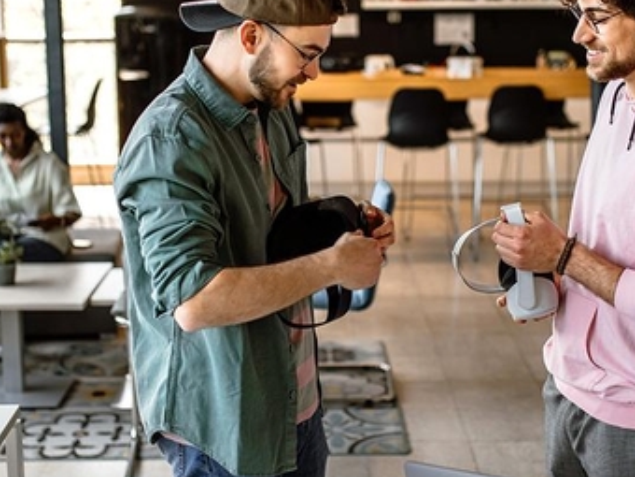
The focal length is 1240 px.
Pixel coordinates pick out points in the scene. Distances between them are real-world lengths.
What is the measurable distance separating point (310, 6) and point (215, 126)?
0.91ft

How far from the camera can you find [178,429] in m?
2.31

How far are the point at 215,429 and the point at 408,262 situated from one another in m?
6.24

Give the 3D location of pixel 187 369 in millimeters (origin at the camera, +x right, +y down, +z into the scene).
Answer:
(-242, 243, 2301)

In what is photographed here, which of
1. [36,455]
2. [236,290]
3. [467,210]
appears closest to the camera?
[236,290]

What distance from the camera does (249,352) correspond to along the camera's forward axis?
7.52 feet

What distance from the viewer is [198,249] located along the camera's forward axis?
213cm

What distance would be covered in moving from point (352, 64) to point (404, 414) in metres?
5.84

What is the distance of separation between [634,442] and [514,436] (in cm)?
275

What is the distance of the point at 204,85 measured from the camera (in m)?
2.31

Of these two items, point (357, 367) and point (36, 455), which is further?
point (357, 367)

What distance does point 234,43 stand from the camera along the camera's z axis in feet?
7.59

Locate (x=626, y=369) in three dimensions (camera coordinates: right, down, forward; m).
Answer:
(0.60, 0.25, 2.41)

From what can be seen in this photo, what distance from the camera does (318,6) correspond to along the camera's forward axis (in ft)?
7.40

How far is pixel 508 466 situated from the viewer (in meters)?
4.78

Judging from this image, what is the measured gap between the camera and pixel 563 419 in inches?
100.0

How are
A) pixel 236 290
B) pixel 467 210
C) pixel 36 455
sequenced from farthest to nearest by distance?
1. pixel 467 210
2. pixel 36 455
3. pixel 236 290

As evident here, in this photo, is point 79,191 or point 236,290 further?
point 79,191

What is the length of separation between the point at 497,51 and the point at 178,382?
10.4 m

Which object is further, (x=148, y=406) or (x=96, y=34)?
(x=96, y=34)

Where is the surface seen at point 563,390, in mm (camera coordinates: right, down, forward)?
(498, 307, 2526)

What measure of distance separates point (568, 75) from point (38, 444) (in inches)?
249

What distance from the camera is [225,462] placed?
2299 millimetres
